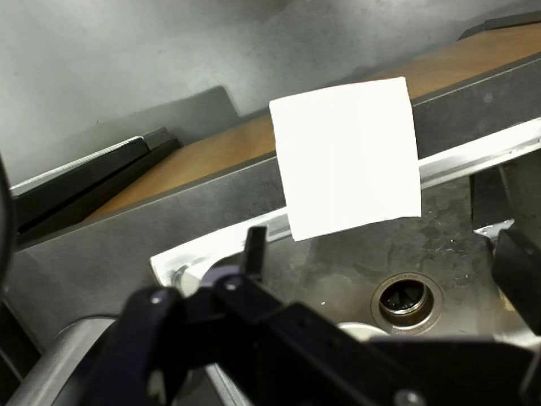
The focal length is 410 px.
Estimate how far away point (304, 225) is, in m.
0.451
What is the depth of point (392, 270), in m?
0.631
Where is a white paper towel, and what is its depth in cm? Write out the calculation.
Location: (343, 124)
Endpoints: (336, 86), (361, 225)
Size in pixels = √((361 - 336)² + (225 - 86)²) = 141 px
True size ≈ 15.1 cm
Distance = focal length · true size / size in pixels = 410 · 15.1 / 141 = 43.9 cm
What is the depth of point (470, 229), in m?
0.605
